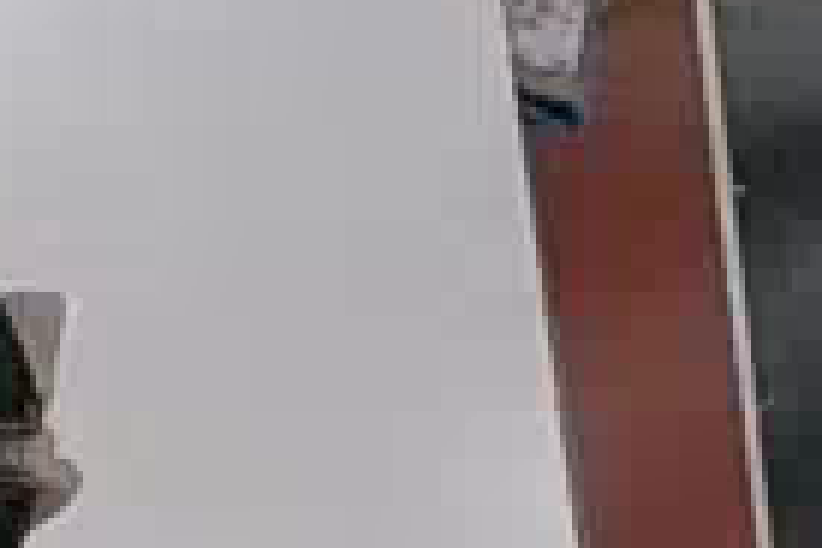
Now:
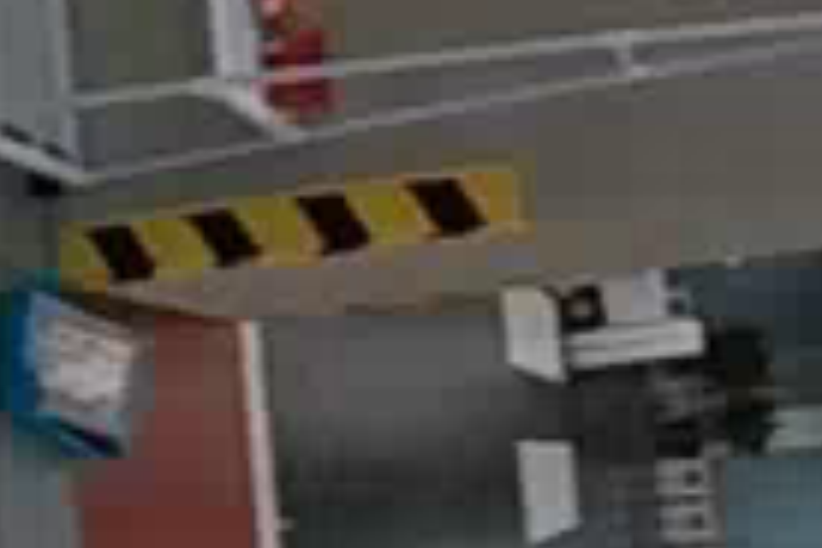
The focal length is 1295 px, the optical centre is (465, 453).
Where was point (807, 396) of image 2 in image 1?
out of view
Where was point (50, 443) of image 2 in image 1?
hidden
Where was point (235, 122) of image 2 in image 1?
out of view
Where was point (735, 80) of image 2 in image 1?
out of view
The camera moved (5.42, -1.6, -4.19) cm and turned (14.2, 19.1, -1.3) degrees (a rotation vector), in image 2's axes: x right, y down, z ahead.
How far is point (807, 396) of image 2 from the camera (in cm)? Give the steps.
Match in image 1: out of view, so can't triangulate
Depth ≈ 1321.8 cm
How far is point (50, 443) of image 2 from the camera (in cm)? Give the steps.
Match in image 1: hidden, so can't triangulate
Depth ≈ 210.3 cm
